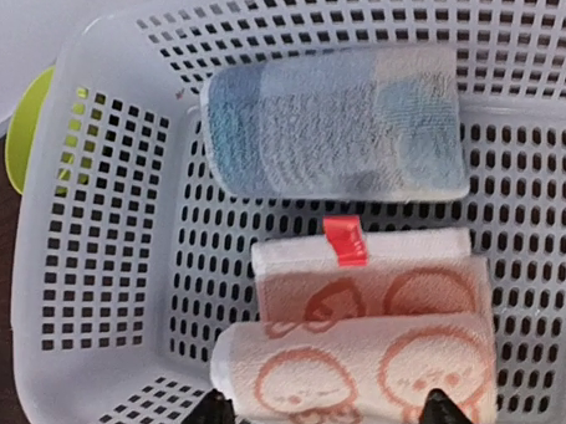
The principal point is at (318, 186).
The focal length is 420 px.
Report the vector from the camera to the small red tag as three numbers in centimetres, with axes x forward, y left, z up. 18.3, -1.0, -1.9
